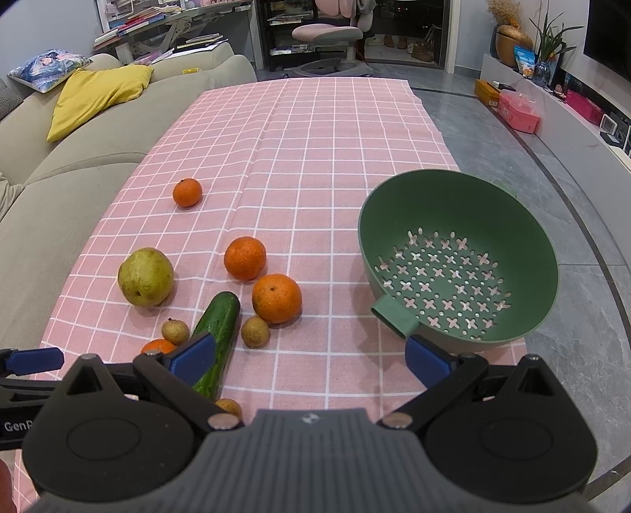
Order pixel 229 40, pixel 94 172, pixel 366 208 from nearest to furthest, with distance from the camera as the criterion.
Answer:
pixel 366 208
pixel 94 172
pixel 229 40

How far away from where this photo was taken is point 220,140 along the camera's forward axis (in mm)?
524

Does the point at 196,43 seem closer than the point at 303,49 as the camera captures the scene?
Yes

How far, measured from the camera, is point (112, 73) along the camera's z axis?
841mm

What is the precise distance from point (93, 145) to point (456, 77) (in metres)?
2.661

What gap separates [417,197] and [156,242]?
13.17 inches

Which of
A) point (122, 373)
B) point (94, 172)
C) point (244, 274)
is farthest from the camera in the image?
point (94, 172)

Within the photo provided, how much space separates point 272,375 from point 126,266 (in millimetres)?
184

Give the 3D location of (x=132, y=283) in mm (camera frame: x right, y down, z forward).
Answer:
(-181, 16, 257)

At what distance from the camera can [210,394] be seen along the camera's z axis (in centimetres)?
21.9

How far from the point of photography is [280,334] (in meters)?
0.275

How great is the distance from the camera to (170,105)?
0.724 m

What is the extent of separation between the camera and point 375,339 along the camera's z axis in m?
0.265

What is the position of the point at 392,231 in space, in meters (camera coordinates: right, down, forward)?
(0.085, -0.038, 0.306)

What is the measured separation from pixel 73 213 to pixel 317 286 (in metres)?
0.525

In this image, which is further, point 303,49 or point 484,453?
point 303,49

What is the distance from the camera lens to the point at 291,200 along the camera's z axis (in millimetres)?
389

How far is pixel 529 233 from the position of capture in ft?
0.803

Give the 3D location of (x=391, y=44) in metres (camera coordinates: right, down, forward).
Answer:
(0.967, -2.724, 2.760)

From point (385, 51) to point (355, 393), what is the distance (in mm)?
3494

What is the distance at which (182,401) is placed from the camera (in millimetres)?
61

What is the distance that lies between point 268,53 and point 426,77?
52.79 inches

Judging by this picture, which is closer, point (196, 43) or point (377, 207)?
point (377, 207)
